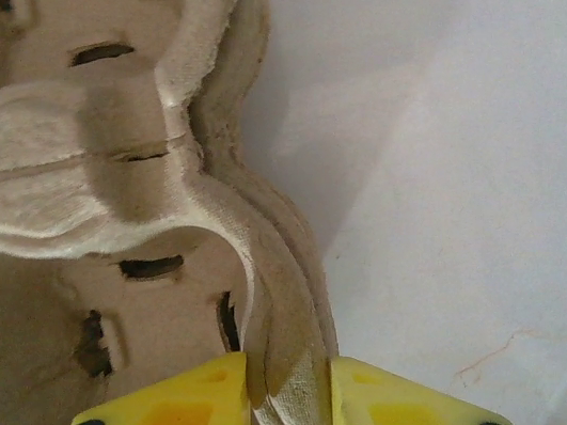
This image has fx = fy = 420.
> What depth would a depth sensor at the camera report for the brown moulded-pulp cup carrier seen at column 107, row 152 in centimeters? Round it. Digits only.
9
